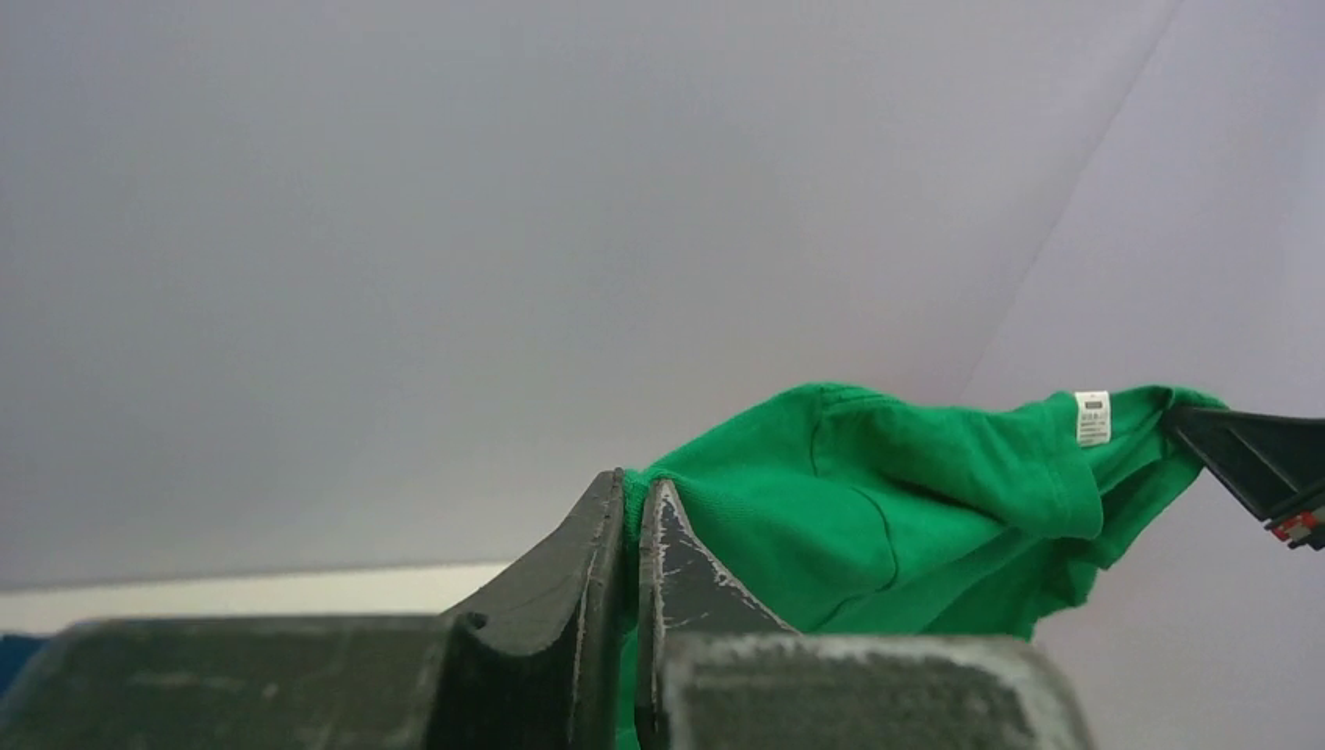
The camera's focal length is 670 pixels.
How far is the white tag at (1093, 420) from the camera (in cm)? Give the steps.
Real size ≈ 3.0 cm
Edge pixels: (1092, 393), (1094, 444)
Size in pixels = √((1094 − 1092)² + (444 − 393)²) = 51 px
Distance = focal length × real size ÷ size in pixels = 670 × 3.0 ÷ 51 = 39.4 cm
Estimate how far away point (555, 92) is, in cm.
58.1
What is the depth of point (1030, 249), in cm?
90.9
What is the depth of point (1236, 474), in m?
0.390
